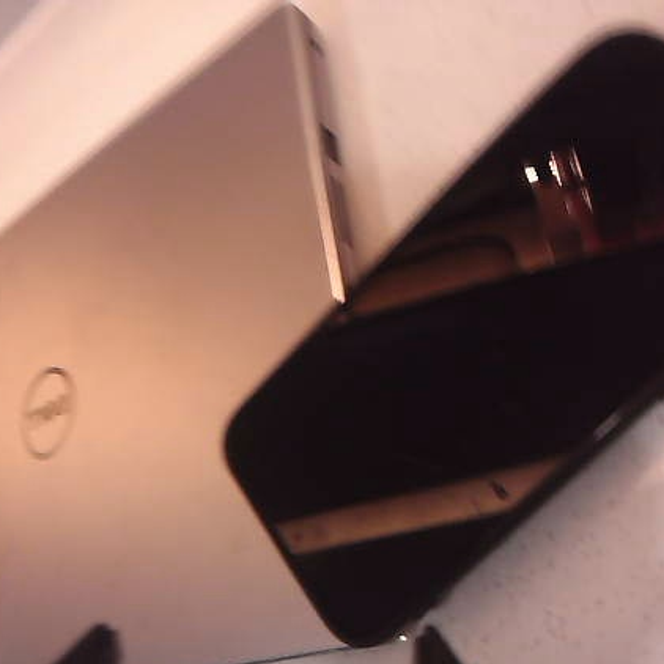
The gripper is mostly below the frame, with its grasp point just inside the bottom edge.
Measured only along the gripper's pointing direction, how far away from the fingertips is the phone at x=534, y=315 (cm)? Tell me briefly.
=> 10.1 cm in the pointing direction.
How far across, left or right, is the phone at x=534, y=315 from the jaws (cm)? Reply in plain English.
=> 5.6 cm to the right to line up with the phone at x=534, y=315.
